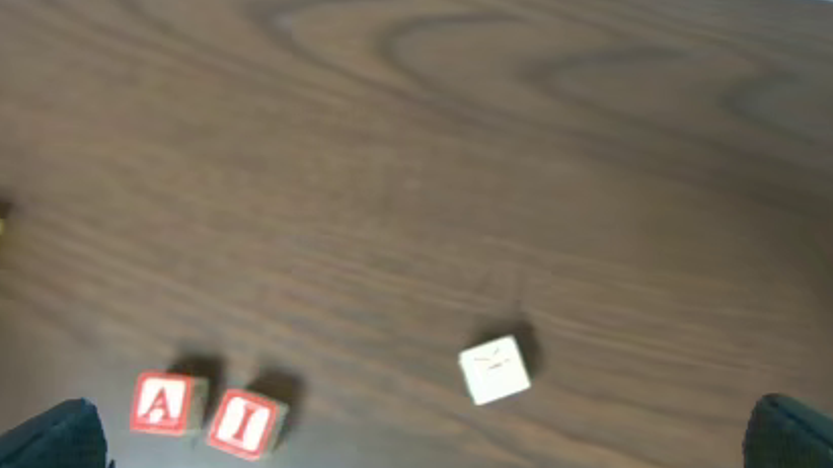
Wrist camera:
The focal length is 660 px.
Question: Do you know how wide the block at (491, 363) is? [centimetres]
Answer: approx. 3.1 centimetres

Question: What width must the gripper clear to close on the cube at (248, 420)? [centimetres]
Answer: approx. 3.5 centimetres

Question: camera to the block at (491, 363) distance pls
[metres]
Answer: approx. 0.365 metres

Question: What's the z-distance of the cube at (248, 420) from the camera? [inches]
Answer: approx. 14.1 inches

